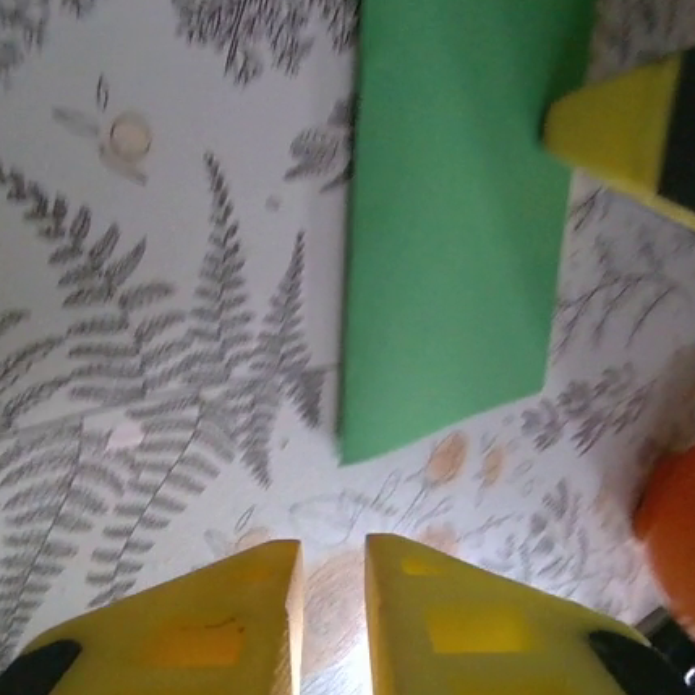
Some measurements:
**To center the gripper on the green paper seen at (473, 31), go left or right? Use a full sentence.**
With the gripper as reference, the green paper sits to the right.

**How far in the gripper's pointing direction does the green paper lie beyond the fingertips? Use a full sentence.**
The fingertips would draw level with the green paper after a forward move of 11.0 cm.

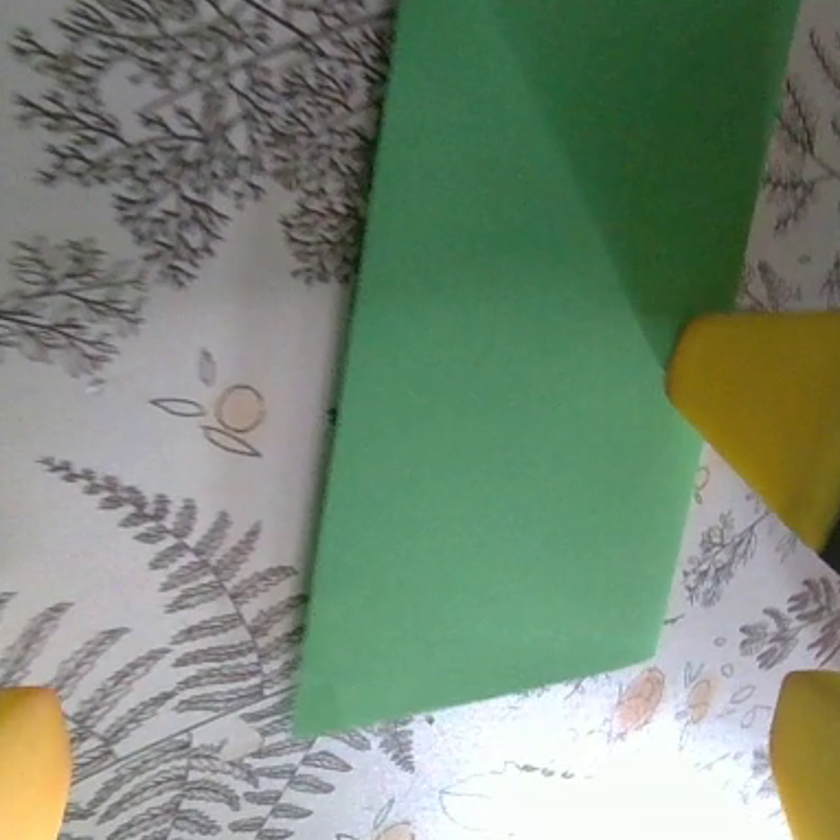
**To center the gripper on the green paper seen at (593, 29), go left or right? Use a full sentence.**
With the gripper as reference, the green paper sits to the right.

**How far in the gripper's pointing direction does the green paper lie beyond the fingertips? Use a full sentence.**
The fingertips would draw level with the green paper after a forward move of 9.1 cm.

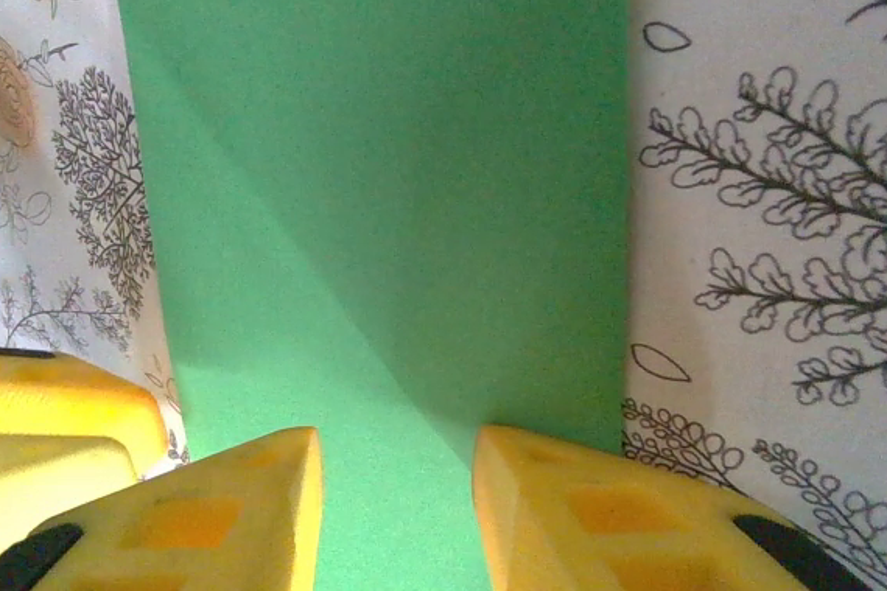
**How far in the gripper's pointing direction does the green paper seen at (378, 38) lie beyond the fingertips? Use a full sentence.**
The fingertips would draw level with the green paper after a forward move of 1.6 cm.

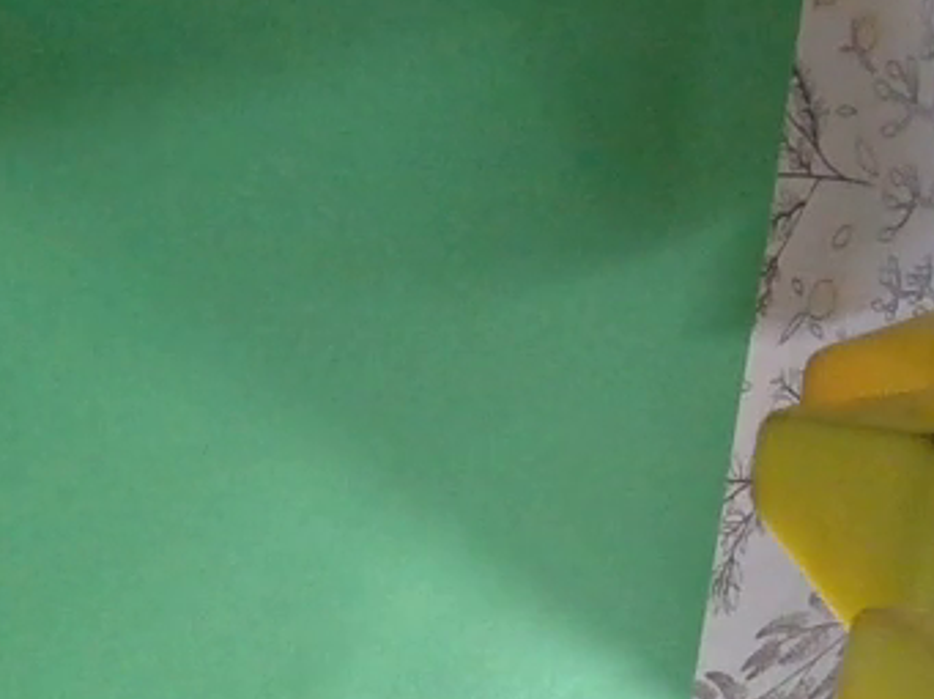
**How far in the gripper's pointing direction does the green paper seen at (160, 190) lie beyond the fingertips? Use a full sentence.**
The fingertips would draw level with the green paper after a forward move of 6.4 cm.

